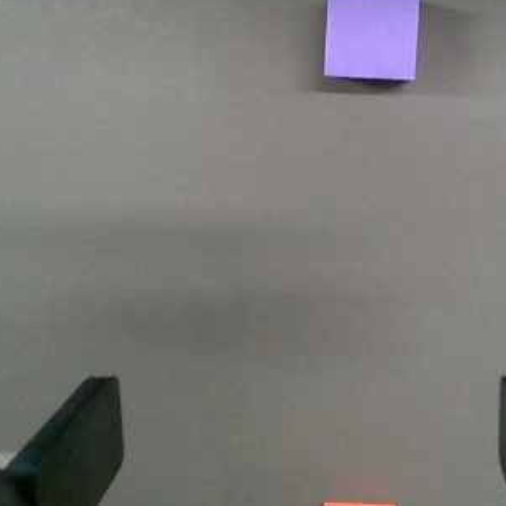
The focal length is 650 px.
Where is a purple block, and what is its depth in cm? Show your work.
Location: (371, 35)
Edges: (326, 30), (416, 35)
Apparent span = sqrt((416 - 326)^2 + (35 - 30)^2) = 90 px
Physical span ≈ 6.1 cm
Depth = focal length * physical span / apparent span = 650 * 6.1 / 90 = 44.1 cm
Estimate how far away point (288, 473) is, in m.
0.542
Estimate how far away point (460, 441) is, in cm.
52.8
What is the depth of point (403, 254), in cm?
51.1
